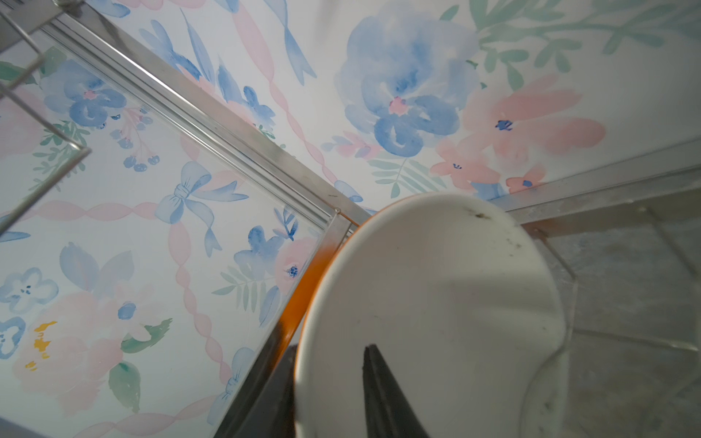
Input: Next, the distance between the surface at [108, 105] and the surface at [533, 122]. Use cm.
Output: Roughly 74.4 cm.
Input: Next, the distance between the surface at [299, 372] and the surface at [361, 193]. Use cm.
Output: Roughly 38.9 cm.
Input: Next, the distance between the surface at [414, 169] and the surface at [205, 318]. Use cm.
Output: Roughly 49.8 cm.
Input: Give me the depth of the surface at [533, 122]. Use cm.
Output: The depth is 20.4 cm.
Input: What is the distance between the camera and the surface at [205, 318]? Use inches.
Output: I'd estimate 20.5 in.
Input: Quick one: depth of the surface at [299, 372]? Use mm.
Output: It's 78 mm away.
